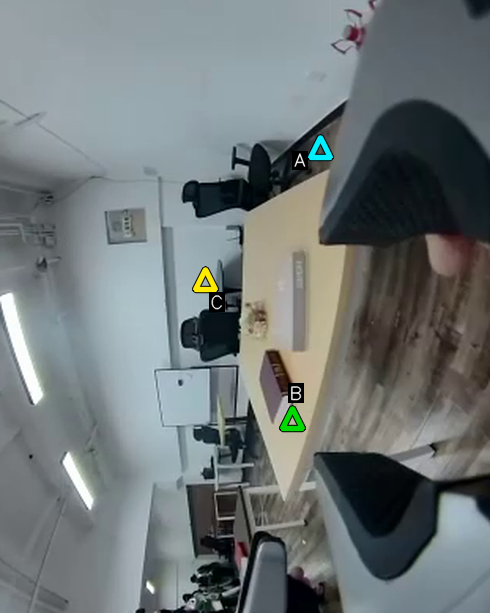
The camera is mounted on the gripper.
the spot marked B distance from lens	0.70 metres
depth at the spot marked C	3.45 metres
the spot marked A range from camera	1.86 metres
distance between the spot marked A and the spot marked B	2.10 metres
